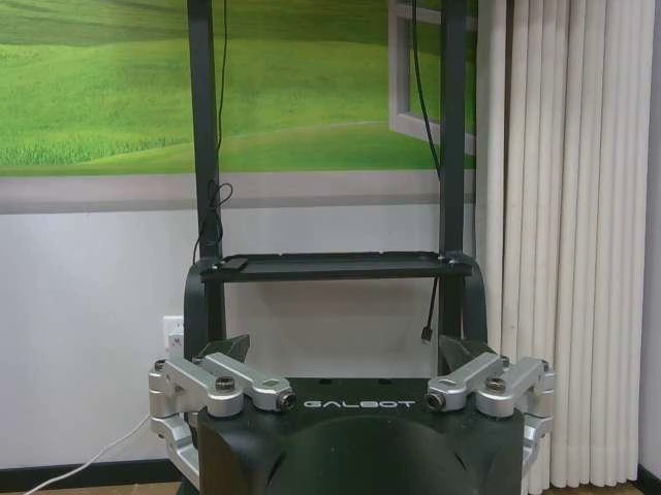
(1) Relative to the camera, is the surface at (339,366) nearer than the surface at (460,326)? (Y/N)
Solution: N
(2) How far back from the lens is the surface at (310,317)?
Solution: approximately 1.01 m
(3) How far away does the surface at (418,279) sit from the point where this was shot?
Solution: approximately 1.02 m
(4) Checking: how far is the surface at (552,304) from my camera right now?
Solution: approximately 0.89 m
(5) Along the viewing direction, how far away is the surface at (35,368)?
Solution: approximately 0.97 m
